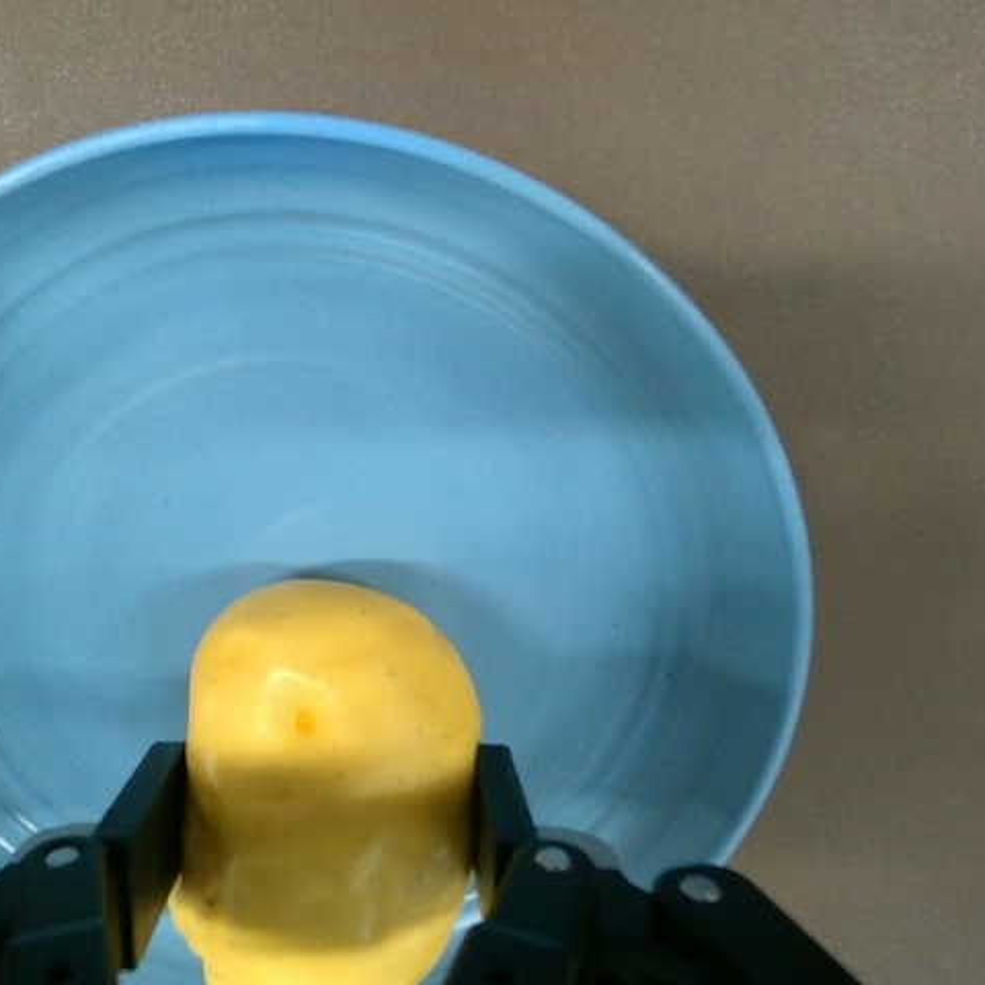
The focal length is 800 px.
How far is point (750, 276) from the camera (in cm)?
14.7
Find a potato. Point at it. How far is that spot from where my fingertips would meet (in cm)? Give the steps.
Where the fingertips would meet: at (334, 784), depth: about 16.4 cm
Potato: at (325, 764), depth: about 13.1 cm
Forward = object depth - fingertip depth = 13.1 - 16.4 = -3.3 cm
Right of the fingertips: about 0.1 cm
Down from the fingertips: about -1.5 cm
Total distance = sqrt(forward^2 + right^2 + down^2) = sqrt((-3.3)^2 + 0.1^2 + (-1.5)^2) = 3.6 cm
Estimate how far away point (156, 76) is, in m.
0.138
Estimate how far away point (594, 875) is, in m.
0.111
